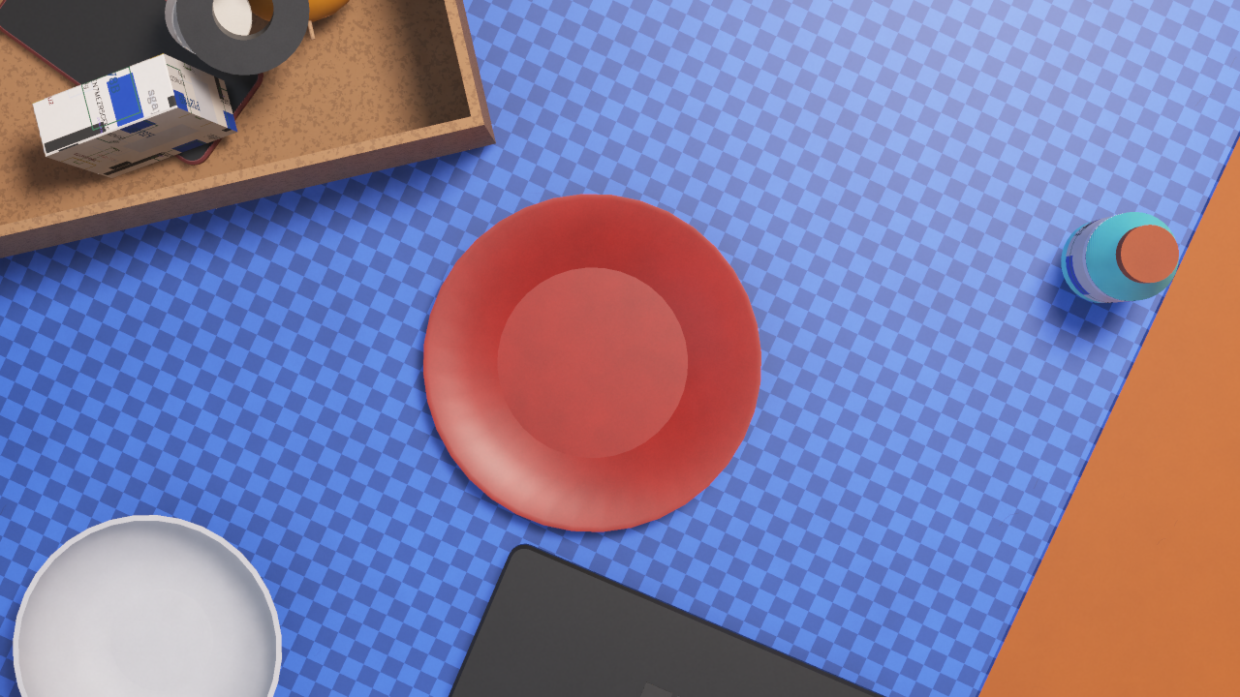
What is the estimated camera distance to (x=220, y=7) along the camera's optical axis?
1.29 m

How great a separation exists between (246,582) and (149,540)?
0.195 feet

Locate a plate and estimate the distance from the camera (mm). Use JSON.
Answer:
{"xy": [592, 362], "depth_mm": 1366}

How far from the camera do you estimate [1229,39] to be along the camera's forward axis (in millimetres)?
1369

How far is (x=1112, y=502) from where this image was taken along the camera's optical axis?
6.917 ft

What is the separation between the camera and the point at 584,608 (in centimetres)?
135.8

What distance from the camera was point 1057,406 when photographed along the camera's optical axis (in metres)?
1.37

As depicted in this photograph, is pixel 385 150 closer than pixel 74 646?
Yes

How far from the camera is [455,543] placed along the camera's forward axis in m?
1.37

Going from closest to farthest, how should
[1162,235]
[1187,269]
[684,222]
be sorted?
[1162,235] → [684,222] → [1187,269]

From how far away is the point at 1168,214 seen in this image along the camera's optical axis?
137.0 centimetres

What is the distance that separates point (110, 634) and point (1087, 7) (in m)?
0.66

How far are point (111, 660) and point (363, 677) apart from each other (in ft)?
0.47

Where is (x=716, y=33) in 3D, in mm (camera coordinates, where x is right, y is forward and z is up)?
(55, 1369, 178)

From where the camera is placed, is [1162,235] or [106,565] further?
[106,565]

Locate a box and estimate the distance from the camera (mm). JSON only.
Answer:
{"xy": [135, 116], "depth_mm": 1276}

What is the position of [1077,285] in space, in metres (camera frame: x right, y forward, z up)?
(0.254, 1.343, 0.035)

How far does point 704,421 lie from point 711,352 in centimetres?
3.9

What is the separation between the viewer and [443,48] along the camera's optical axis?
1.37m
